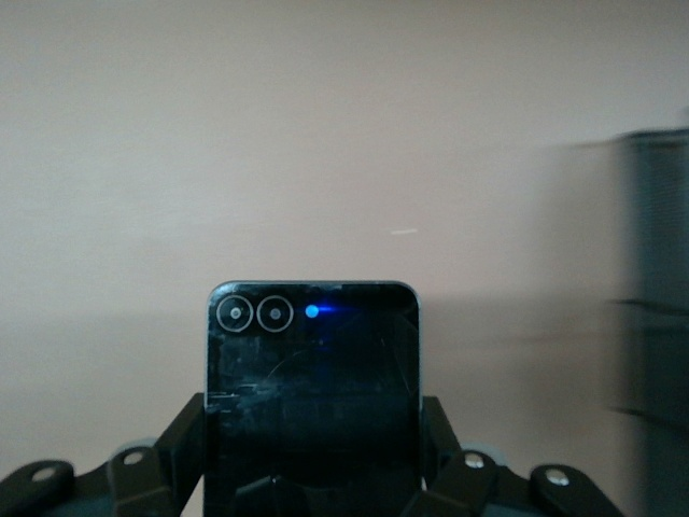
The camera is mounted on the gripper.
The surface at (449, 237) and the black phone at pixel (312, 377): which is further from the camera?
The surface at (449, 237).
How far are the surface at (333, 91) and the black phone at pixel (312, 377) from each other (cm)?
24.1 centimetres.
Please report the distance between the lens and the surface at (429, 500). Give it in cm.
9.0 centimetres.
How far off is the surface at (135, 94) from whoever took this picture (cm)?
30.7 centimetres.
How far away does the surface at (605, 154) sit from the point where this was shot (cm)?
33.2 centimetres.
